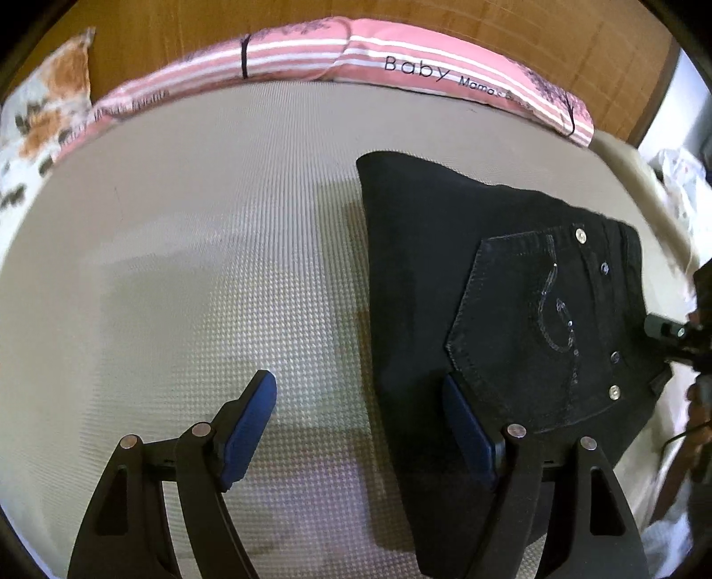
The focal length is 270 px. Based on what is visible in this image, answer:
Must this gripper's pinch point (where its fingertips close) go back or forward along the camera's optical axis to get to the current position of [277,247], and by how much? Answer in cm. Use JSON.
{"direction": "forward", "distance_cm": 3.5}

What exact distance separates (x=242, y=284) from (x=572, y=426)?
21.0 centimetres

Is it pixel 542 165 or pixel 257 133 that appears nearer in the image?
pixel 257 133

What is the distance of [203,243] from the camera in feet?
0.529

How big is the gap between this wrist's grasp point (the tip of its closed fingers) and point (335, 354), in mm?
17

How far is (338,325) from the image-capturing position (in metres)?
0.149

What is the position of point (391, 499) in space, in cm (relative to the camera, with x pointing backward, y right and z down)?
(-11.2, 1.8, 10.2)

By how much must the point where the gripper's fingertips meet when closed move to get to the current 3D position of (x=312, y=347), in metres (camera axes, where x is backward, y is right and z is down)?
(-0.011, -0.023, -0.010)

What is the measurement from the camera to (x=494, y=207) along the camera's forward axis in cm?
14.5

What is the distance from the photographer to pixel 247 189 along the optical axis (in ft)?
0.606

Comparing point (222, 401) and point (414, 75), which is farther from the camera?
point (414, 75)

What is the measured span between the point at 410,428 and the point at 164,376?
0.444 feet

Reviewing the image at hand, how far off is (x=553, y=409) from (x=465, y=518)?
74mm

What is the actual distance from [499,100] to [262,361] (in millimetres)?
480

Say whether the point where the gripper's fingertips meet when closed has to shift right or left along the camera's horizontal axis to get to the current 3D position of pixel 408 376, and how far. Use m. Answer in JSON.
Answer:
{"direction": "right", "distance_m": 0.022}

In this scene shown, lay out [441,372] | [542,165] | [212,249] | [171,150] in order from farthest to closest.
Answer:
[542,165] → [171,150] → [212,249] → [441,372]

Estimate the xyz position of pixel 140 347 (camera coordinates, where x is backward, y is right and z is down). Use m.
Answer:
(-0.128, -0.134, 0.029)

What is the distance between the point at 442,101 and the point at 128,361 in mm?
455

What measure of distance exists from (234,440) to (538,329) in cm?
15.1

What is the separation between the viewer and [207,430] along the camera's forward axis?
0.066m

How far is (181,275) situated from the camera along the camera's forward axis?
150mm

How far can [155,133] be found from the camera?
0.711ft

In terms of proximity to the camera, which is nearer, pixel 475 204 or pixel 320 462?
pixel 320 462

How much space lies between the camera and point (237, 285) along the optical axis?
151mm

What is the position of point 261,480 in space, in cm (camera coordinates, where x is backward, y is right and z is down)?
(-10.8, -4.7, 8.9)

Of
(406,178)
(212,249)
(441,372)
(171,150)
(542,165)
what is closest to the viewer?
(441,372)

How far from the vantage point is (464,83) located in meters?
0.281
